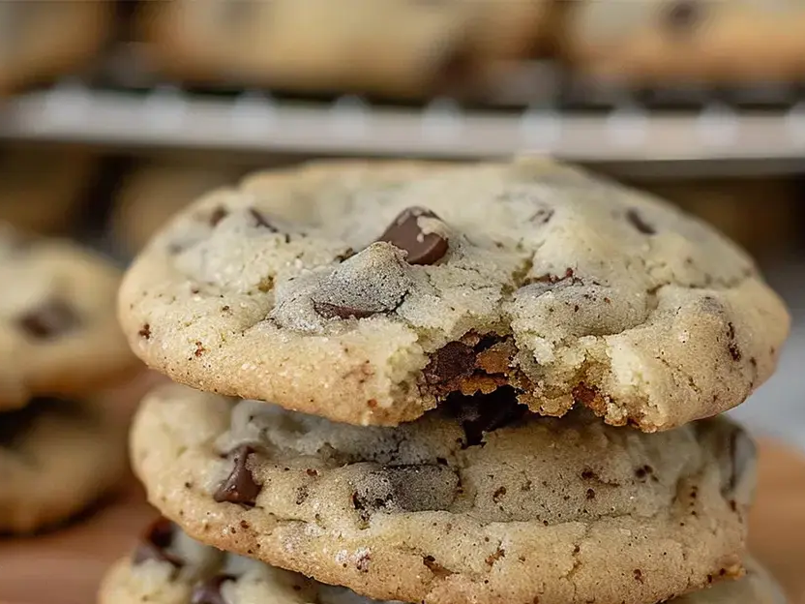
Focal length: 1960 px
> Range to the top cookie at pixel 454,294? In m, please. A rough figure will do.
Roughly 0.25 metres from the viewpoint.
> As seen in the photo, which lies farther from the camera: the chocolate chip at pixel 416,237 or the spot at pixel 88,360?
Farther: the spot at pixel 88,360
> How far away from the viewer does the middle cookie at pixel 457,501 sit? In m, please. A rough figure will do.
Close to 0.25 metres.
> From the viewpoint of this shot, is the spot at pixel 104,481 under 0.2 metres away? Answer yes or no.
No.
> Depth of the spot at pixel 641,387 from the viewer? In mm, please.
The camera is 237 millimetres from the spot at pixel 641,387.
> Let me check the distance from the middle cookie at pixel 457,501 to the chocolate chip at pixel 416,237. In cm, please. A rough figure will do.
Close to 3 centimetres.
